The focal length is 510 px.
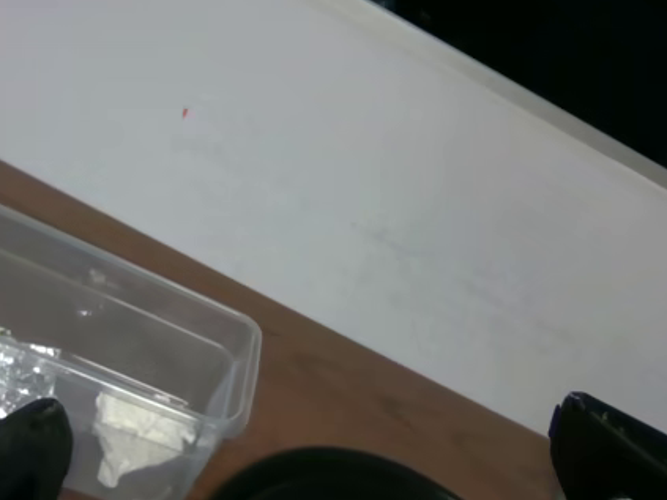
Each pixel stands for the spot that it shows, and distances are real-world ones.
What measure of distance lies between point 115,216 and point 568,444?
0.64m

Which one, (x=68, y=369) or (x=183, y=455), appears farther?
(x=183, y=455)

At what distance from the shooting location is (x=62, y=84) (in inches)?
23.20

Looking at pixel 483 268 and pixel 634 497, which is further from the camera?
pixel 483 268

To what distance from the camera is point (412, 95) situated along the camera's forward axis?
0.58 meters

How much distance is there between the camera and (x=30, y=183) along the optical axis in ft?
2.01

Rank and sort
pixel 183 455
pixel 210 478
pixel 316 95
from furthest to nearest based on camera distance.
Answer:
pixel 316 95
pixel 210 478
pixel 183 455

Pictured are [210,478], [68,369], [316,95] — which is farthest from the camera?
[316,95]

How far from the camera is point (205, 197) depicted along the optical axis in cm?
62.9

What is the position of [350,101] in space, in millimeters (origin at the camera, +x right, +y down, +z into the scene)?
(19, -169, 584)

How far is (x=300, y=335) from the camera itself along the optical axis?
0.63 metres

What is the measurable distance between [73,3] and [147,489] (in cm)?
52.1

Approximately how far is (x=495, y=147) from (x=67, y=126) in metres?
0.51

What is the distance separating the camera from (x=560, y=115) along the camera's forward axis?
0.58 metres

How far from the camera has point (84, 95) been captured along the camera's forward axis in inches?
23.34

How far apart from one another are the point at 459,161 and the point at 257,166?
238 mm

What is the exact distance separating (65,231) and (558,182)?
1.874ft

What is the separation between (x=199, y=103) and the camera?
0.59 metres

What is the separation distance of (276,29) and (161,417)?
431mm

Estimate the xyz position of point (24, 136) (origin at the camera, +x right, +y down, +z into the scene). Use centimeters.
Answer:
(-38.3, -14.1, 61.2)

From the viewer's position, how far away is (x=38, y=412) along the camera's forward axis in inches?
3.30

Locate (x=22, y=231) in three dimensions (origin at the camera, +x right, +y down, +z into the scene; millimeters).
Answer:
(-237, -14, 379)

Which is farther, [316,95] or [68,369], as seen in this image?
[316,95]
